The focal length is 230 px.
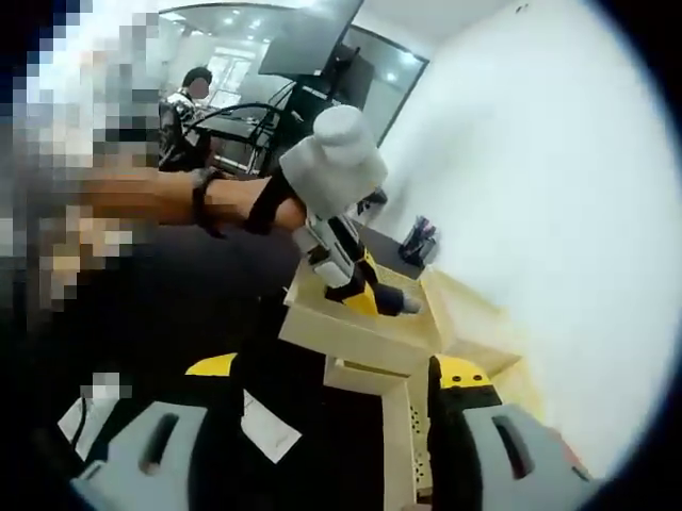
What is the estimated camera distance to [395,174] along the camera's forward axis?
1.412 meters

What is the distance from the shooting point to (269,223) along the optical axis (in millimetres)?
178

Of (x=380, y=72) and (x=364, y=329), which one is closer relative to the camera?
(x=364, y=329)

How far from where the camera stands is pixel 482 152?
0.605 m

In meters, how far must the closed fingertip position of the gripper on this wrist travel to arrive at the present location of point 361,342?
0.083

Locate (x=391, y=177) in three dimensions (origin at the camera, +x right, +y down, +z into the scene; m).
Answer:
(0.369, -0.540, 1.469)

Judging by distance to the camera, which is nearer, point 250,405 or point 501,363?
point 250,405

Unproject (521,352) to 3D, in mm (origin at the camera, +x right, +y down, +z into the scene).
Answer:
(268, 143, 226)

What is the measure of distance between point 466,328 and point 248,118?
102.64 inches

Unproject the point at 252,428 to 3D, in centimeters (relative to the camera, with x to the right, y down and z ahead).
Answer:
(-8.3, 16.7, 15.9)

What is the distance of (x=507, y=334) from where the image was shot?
0.863ft

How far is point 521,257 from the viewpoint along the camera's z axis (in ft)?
1.186

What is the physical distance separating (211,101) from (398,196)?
217.1cm

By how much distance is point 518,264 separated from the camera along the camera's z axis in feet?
1.200

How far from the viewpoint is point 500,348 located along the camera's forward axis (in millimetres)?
210

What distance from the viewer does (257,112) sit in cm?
201.0

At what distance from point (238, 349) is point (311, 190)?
0.655 feet

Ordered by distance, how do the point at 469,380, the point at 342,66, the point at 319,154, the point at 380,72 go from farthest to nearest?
the point at 380,72, the point at 342,66, the point at 319,154, the point at 469,380

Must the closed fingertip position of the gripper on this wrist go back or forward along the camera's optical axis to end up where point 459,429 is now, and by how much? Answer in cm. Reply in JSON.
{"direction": "back", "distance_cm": 7.9}

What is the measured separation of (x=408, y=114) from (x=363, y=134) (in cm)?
208.1

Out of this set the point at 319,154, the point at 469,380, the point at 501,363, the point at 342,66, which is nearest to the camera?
the point at 469,380

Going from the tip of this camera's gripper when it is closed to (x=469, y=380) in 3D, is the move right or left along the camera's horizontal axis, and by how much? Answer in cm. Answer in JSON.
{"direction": "right", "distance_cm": 4.5}

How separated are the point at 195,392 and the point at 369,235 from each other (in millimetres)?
670

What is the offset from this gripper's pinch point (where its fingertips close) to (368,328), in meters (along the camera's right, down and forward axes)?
(0.016, 0.012, 0.072)

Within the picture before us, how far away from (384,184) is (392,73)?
153.9cm

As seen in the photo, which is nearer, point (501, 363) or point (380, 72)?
point (501, 363)

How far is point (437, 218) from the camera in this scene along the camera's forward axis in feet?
2.503
